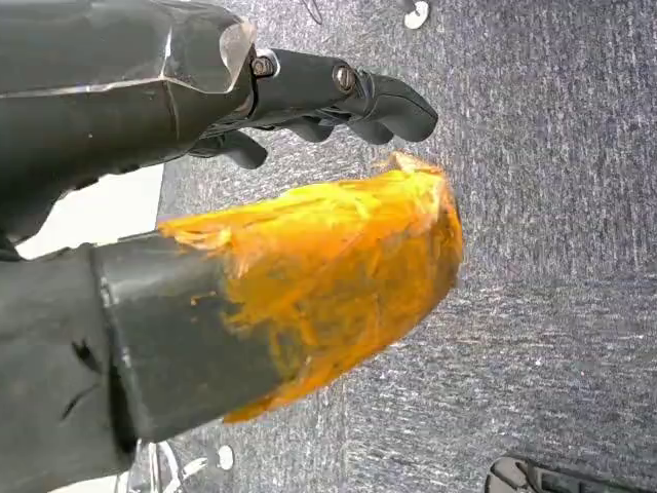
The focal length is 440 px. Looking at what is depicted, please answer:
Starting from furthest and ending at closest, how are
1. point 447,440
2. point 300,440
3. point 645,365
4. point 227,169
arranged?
point 227,169 → point 300,440 → point 447,440 → point 645,365

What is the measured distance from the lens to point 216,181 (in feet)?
3.394

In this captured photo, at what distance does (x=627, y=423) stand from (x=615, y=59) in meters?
0.398

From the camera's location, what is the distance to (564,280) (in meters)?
0.501

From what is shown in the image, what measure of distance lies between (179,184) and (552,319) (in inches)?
37.43

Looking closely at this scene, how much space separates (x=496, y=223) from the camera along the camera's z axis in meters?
0.566

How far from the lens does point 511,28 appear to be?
1.944 feet

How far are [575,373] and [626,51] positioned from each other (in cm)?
36.4

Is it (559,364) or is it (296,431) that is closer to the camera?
(559,364)

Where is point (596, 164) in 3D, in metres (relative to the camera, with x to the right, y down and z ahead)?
(0.303, -0.092, 0.498)

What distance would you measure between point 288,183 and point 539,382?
55.3 cm

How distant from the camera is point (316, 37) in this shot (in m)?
0.864

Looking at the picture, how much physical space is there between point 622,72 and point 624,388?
346 millimetres

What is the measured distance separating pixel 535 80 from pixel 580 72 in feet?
0.170

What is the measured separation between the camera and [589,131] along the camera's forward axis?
1.666 feet

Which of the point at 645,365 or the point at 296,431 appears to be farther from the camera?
the point at 296,431

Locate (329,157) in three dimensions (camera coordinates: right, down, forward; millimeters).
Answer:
(0, -160, 793)

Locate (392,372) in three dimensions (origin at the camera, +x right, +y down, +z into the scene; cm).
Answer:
(9.2, 18.2, 63.6)

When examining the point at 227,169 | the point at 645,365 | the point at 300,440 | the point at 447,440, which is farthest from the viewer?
the point at 227,169

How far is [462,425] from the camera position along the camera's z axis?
55.4 cm

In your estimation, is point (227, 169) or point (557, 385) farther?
point (227, 169)

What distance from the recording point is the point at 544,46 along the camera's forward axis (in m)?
0.560

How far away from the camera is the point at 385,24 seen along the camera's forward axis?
0.747 meters
